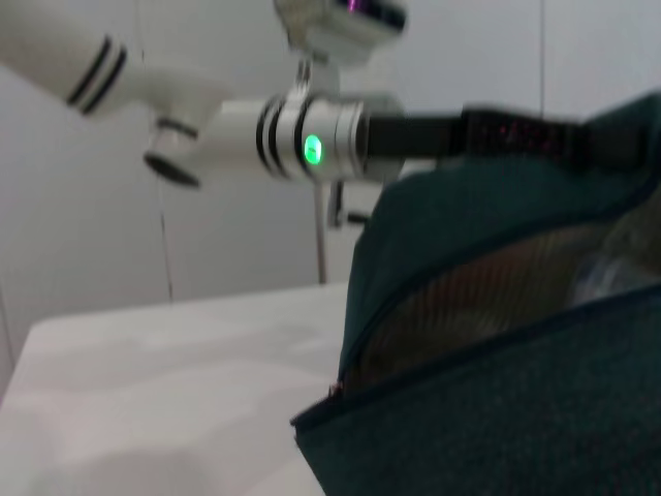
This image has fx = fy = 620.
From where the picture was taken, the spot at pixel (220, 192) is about 139 centimeters away.
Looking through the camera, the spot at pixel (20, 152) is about 129 centimeters away.
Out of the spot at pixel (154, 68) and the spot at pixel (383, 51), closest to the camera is the spot at pixel (154, 68).
